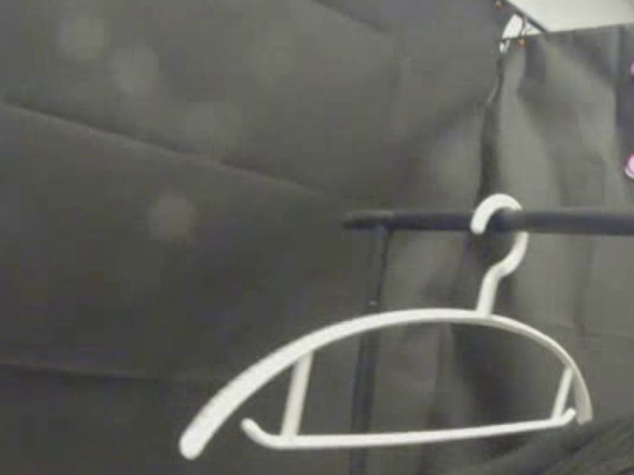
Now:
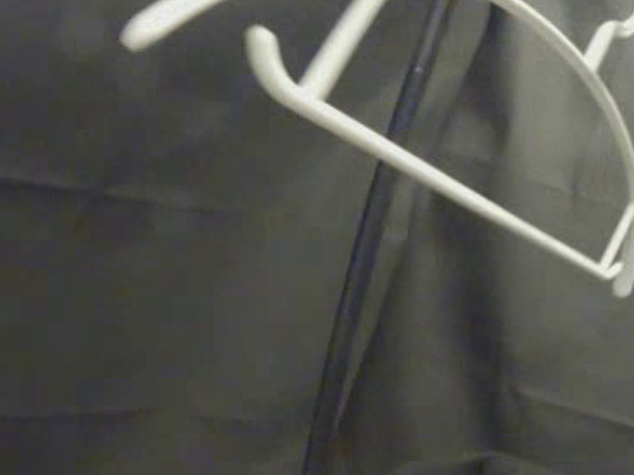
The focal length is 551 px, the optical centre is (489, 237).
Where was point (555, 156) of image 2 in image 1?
[557, 299]
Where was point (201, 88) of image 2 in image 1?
[232, 283]
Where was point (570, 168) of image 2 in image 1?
[573, 308]
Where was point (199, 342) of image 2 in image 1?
out of view
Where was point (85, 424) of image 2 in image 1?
out of view
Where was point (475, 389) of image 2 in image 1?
out of view
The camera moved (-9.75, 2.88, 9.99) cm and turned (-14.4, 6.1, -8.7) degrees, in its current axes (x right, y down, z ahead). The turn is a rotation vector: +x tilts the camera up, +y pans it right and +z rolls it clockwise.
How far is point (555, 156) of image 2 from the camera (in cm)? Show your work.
Same point in image 1: (557, 299)
Lens distortion: too large to triangulate
Estimated depth ≈ 99.4 cm
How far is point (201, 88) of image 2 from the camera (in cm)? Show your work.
Same point in image 1: (232, 283)
Lens distortion: too large to triangulate
Estimated depth ≈ 70.5 cm
